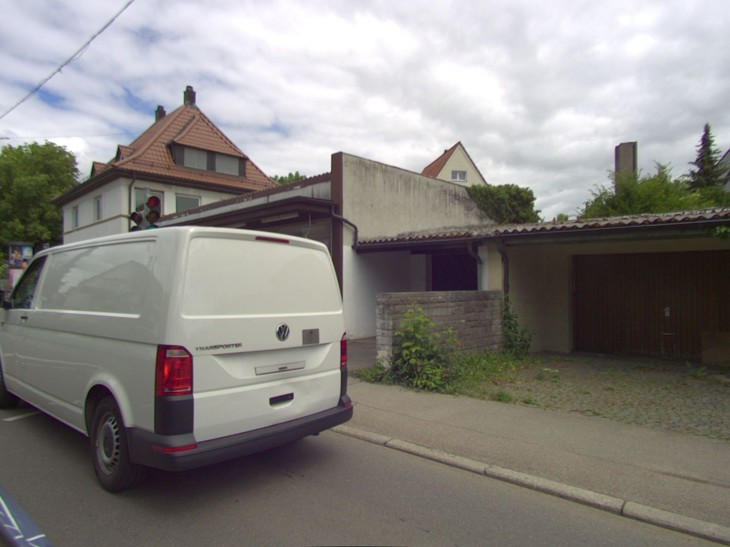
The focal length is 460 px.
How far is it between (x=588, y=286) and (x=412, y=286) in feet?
25.6

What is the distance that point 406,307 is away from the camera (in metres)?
3.41

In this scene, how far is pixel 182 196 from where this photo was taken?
78.3 ft

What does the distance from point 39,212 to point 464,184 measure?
1316 inches

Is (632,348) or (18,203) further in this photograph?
(18,203)

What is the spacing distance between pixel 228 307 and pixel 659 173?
2054cm

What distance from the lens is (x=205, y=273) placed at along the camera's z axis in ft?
8.88

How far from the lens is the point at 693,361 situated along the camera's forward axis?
8593mm

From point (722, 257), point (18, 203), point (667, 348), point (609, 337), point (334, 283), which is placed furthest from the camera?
point (18, 203)

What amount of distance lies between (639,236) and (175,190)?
21.7 metres

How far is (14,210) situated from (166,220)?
20.1 metres

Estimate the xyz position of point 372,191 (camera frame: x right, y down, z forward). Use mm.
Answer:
(199, -2047, 11673)

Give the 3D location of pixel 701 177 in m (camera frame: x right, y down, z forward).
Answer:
(18.51, -5.13, 25.25)

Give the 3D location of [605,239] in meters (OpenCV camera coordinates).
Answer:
(3.87, -0.52, 7.37)

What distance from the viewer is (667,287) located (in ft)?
29.3

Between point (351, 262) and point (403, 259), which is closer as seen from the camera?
point (351, 262)

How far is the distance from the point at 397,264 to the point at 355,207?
8022 millimetres

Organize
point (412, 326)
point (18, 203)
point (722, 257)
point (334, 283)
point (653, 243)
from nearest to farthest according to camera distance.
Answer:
point (334, 283) → point (412, 326) → point (653, 243) → point (722, 257) → point (18, 203)

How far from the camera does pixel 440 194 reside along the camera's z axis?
13992 millimetres

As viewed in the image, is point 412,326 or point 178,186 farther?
point 178,186

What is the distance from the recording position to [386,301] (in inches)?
124

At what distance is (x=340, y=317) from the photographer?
276cm

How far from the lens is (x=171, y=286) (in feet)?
9.26
